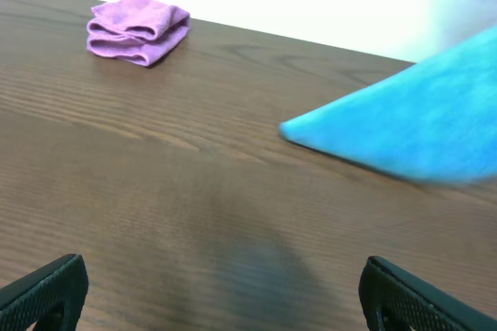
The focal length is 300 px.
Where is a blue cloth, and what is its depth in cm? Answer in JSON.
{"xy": [420, 147], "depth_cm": 29.7}
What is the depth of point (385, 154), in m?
0.314
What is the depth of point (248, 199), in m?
0.286
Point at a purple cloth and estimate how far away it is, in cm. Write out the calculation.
Pixel: (138, 28)
Edges: (91, 19), (179, 40)
Apparent size = √((179 − 91)² + (40 − 19)²) = 90 px
True size ≈ 12.7 cm
Distance from the camera = focal length × true size ÷ apparent size = 300 × 12.7 ÷ 90 = 42.3 cm
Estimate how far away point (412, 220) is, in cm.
29.7
